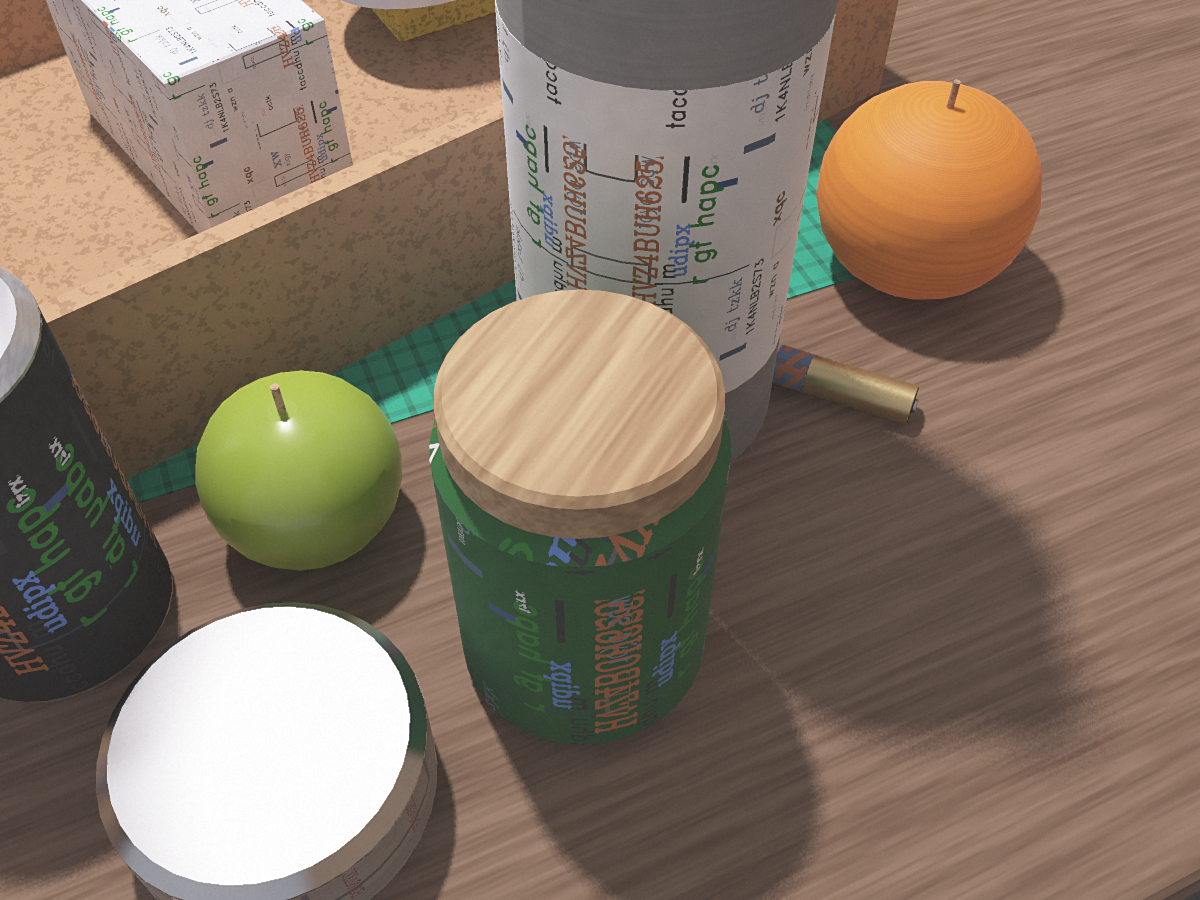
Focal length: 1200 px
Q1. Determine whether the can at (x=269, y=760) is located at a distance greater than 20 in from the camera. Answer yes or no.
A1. no

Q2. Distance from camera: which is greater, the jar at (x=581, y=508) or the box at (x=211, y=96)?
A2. The box is more distant.

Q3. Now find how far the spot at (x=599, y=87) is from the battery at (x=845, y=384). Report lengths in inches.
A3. Roughly 6.6 in in a straight line.

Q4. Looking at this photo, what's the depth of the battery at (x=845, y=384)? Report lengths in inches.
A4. Its depth is about 16.4 in.

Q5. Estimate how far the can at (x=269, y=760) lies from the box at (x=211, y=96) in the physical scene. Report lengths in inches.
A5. My estimate is 9.4 in.

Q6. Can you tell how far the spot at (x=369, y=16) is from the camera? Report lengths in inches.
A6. Somewhere near 22.7 in.

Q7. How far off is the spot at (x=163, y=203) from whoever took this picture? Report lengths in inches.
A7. The depth is 19.2 in.

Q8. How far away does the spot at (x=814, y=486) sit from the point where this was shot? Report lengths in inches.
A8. It's about 15.9 in away.

